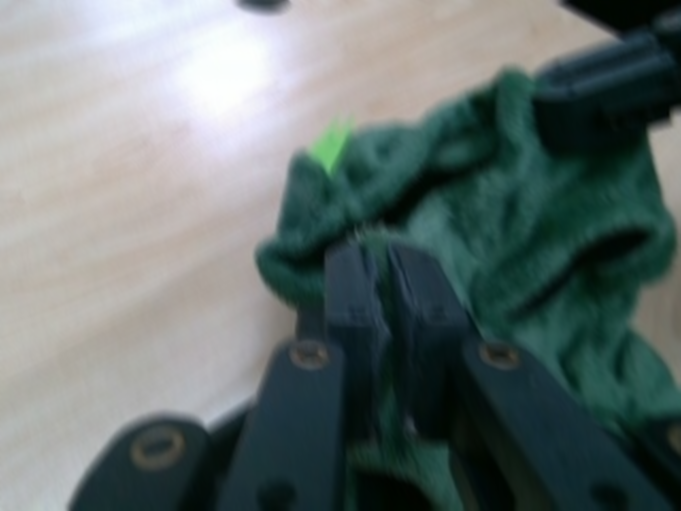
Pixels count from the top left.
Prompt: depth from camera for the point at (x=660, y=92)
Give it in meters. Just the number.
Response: 0.138

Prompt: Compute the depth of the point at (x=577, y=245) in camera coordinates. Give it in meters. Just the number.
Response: 0.142

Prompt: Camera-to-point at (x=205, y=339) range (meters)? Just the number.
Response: 0.207

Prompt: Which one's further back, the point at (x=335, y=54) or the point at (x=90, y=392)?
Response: point at (x=335, y=54)

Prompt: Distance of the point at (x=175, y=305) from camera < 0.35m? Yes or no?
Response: yes

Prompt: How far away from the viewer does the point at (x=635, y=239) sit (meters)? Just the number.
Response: 0.155

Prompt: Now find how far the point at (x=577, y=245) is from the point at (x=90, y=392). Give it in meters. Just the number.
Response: 0.190

